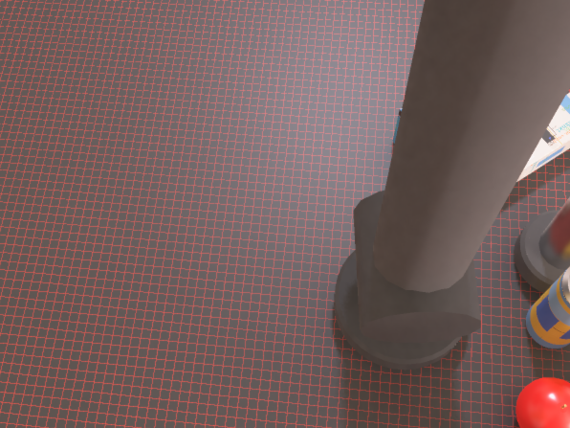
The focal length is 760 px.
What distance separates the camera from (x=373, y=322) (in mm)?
681

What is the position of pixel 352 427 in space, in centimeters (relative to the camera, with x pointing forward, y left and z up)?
(78.9, -6.9, -22.0)

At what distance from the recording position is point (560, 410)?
2.397 ft

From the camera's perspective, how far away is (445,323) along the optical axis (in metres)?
0.687

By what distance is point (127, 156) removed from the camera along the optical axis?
921 mm

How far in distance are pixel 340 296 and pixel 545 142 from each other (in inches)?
11.71

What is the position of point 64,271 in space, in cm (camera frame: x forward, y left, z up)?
(86.4, 25.1, -6.5)

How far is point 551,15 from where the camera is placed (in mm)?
317

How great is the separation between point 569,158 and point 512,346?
0.790 ft

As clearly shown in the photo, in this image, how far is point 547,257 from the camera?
812mm

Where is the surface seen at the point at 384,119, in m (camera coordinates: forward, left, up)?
(0.932, -0.121, 0.115)

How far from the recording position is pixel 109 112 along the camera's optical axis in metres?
0.946

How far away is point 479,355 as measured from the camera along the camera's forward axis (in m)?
0.816

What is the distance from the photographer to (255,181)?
0.903 meters
